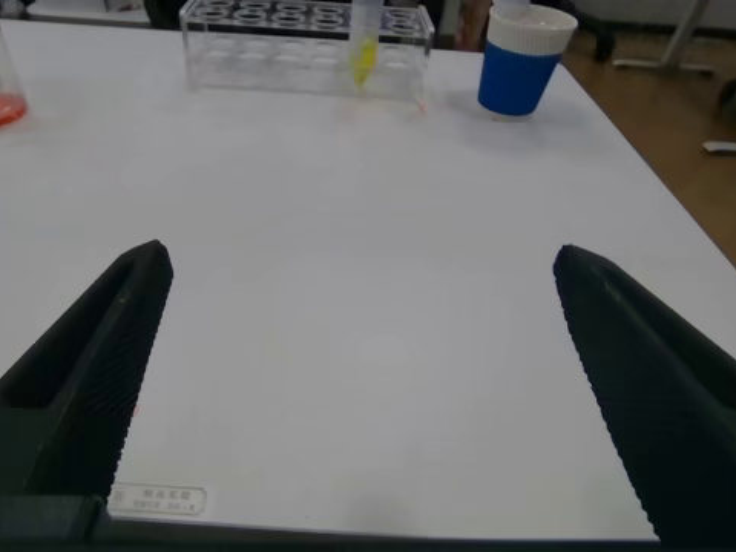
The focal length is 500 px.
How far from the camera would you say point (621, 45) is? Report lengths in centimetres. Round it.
about 313 cm
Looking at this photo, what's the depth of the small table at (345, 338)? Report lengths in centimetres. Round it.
about 28 cm
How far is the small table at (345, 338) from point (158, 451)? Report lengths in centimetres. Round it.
about 11 cm
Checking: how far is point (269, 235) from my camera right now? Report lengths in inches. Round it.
about 13 in
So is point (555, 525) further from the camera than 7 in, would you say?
yes
